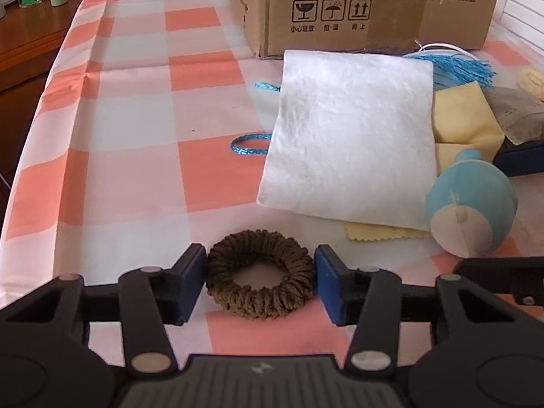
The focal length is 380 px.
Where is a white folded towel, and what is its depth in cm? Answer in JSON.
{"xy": [353, 134], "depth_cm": 20.9}
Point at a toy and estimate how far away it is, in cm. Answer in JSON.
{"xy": [468, 211], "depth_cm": 14.5}
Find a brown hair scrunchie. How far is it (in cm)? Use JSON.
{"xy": [258, 279], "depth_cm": 15.7}
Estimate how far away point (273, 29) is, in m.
0.28
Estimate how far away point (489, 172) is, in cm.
15.2
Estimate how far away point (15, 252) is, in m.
0.16
